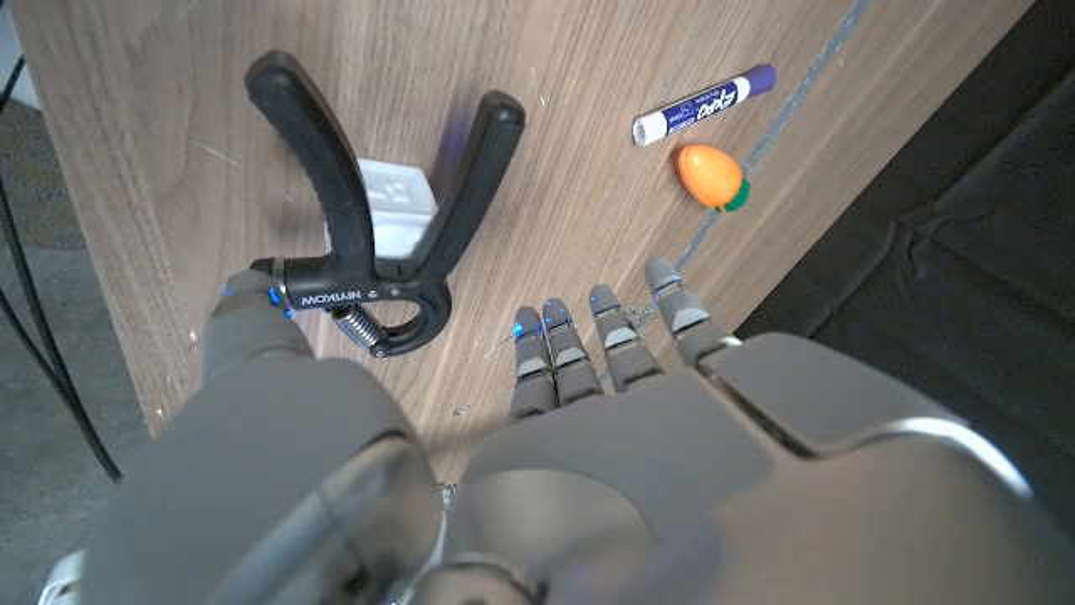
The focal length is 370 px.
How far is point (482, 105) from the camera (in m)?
0.163
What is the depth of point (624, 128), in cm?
27.9
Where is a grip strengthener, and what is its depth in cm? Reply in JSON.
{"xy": [343, 182], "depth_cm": 14.9}
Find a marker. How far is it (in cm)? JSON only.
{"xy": [702, 103], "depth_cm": 27.5}
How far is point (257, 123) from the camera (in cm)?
18.8
